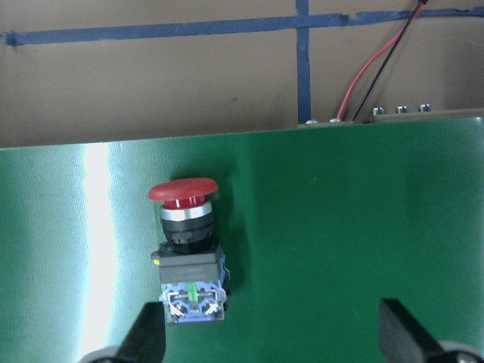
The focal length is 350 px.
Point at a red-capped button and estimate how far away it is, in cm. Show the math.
Pixel: (180, 193)
Endpoints: (148, 196), (214, 190)
Apparent size = sqrt((214 - 148)**2 + (196 - 190)**2) = 66 px
Real size ~ 4.0 cm
Depth = focal length * real size / apparent size = 350 * 4.0 / 66 = 21.2 cm
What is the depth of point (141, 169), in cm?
22.0
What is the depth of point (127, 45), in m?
0.28
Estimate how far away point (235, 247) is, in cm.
22.2
